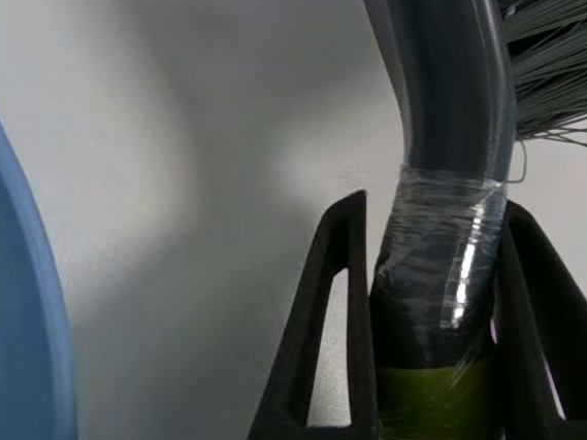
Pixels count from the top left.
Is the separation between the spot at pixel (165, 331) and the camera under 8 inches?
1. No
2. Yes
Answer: 2
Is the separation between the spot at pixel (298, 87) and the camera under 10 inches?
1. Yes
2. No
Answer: 1
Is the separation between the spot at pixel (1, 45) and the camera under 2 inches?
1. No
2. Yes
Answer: 1
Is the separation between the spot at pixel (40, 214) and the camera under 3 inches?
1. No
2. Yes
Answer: 1
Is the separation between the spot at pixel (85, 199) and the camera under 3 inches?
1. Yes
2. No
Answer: 2
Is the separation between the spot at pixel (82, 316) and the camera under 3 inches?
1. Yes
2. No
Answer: 2
